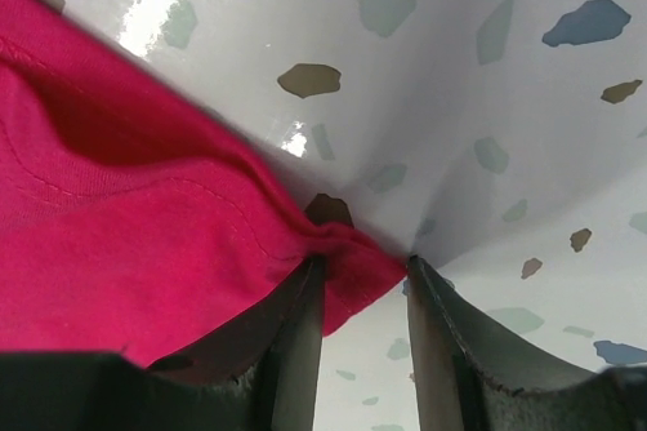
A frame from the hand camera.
Q: Left or right of the gripper: the fabric at (114, 221)?
A: Left, that's it.
